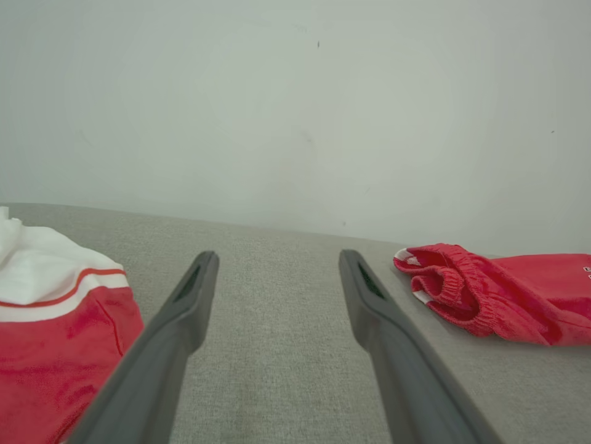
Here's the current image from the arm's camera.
Of the two, the spot at (51,393) and the spot at (263,235), the one nearest the camera is the spot at (51,393).
For the spot at (459,50) versus the spot at (439,288), the deeper object is the spot at (459,50).
The z-distance from the camera to the spot at (64,60) is 48.4 cm.
The depth of the spot at (20,357) is 13.3 cm.
The depth of the spot at (550,120) is 69.8 cm.
